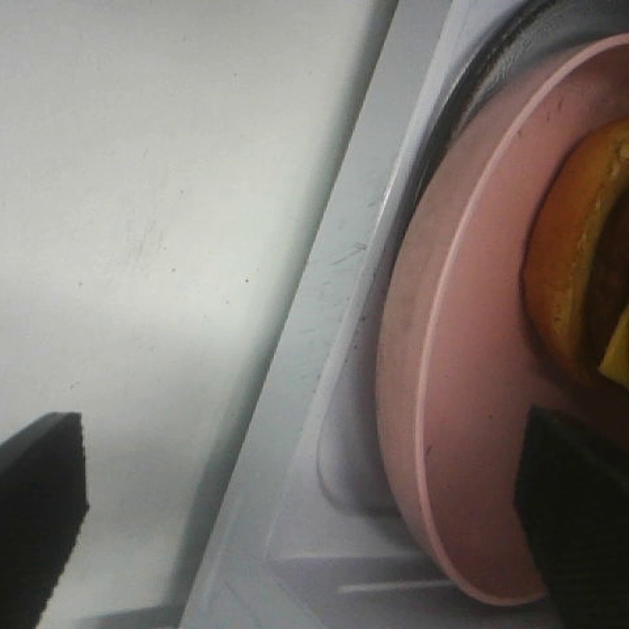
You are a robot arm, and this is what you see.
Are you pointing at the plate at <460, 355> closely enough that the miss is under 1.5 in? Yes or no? no
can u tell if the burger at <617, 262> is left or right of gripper right
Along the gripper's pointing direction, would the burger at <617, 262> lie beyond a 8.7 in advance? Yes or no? no
